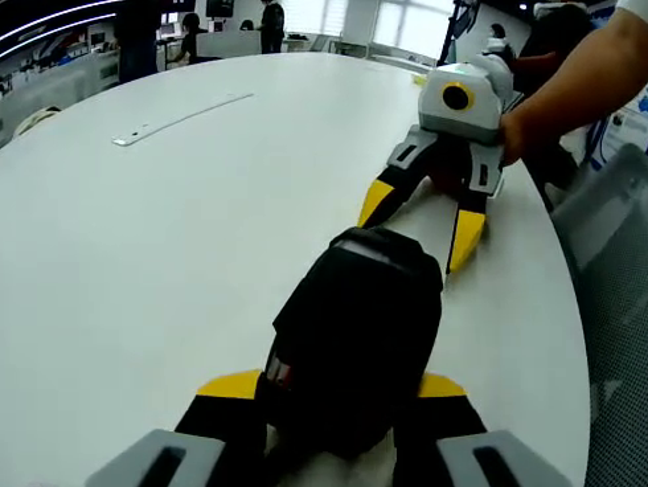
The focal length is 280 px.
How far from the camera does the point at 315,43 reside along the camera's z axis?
4861 millimetres

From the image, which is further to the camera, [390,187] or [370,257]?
[390,187]

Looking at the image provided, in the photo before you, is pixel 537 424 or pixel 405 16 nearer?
pixel 537 424

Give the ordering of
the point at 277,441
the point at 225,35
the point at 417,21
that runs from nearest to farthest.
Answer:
the point at 277,441 → the point at 225,35 → the point at 417,21

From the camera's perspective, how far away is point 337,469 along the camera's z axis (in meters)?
0.096

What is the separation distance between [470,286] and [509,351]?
0.060 metres

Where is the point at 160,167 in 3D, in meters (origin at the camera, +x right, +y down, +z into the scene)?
(-0.181, -0.083, 0.262)

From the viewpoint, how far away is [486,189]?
0.647 feet

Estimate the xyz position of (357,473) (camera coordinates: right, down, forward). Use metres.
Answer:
(0.013, 0.105, 0.095)

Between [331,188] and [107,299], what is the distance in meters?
0.212

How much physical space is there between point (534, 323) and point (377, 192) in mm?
170

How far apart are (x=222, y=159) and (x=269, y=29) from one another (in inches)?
163.14

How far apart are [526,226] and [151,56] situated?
3208 millimetres

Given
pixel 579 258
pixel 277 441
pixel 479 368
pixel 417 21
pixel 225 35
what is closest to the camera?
pixel 277 441

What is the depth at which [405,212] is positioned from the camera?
250 millimetres

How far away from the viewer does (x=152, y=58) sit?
196.2 cm

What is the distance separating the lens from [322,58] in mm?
1222

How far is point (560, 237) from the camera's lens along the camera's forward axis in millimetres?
291

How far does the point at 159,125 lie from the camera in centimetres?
35.3

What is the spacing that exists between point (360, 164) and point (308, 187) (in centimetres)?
8.4

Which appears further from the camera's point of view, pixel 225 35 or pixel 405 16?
pixel 405 16

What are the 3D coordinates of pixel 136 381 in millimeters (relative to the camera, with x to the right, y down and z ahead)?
(-101, 72, 110)

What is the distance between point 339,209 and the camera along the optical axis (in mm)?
239
